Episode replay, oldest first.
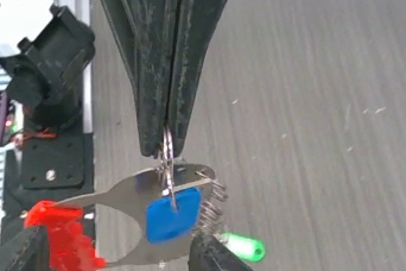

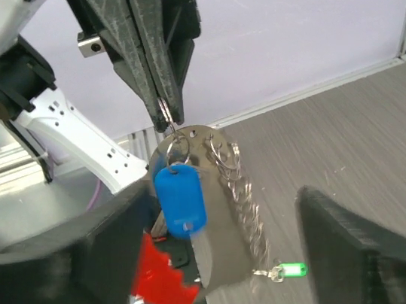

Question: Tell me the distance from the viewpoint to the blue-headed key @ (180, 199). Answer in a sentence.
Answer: I'd say 16.0 centimetres.

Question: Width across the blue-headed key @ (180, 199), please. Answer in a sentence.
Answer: It measures about 2.3 centimetres.

